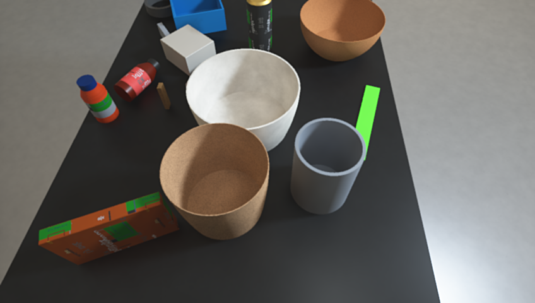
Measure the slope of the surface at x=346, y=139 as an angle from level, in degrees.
90
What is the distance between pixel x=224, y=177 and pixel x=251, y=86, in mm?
218
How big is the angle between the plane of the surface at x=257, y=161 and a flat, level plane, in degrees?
85
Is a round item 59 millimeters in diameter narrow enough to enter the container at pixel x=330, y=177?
Yes
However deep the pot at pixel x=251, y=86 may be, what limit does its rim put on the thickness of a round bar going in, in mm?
192
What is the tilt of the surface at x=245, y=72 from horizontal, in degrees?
80
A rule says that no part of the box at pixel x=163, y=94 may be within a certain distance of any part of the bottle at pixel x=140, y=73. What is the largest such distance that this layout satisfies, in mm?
59
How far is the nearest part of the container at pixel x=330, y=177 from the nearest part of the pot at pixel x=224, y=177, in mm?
39
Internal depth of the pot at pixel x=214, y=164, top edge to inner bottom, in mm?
119
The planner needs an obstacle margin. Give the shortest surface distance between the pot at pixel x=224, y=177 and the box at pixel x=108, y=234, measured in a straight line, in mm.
10
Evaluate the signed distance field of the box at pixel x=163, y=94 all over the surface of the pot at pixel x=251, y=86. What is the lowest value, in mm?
70
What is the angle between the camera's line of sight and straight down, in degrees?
34
